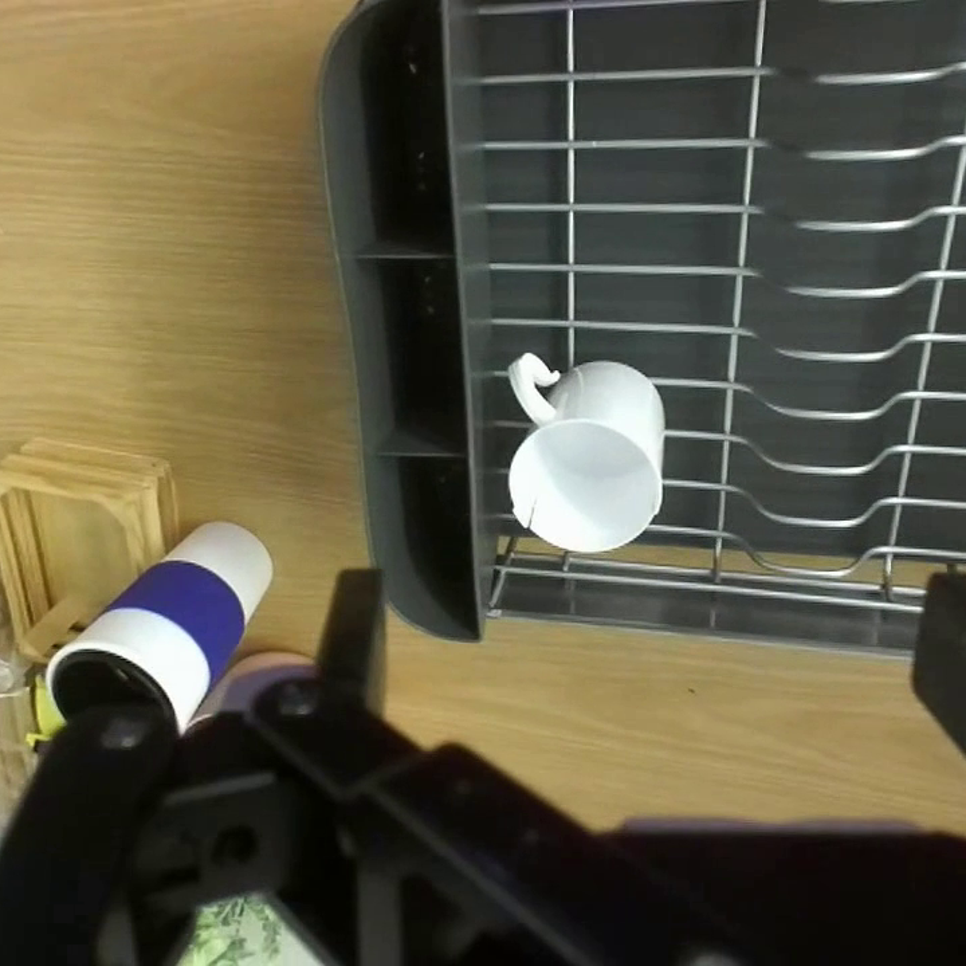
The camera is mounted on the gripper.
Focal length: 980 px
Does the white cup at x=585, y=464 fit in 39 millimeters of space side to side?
no
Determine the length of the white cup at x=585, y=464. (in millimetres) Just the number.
97
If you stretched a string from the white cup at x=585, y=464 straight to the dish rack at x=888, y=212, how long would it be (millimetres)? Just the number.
190
